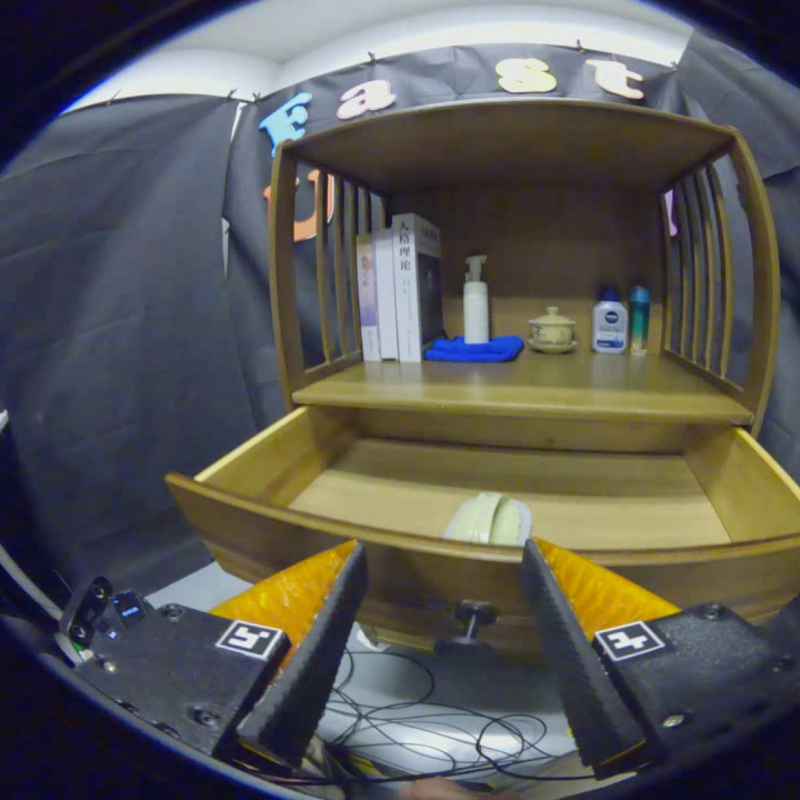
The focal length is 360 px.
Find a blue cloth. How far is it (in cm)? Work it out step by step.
Position in the image: (449, 348)
Edge pixels: (428, 348), (521, 348)
Span in the image = 521 − 428 = 93 px
Actual span ≈ 14.8 cm
Distance from the camera = focal length × actual span / span in the image = 360 × 14.8 / 93 = 57.3 cm
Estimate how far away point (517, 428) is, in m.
0.470
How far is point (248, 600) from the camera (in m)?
0.084
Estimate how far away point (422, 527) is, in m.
0.333
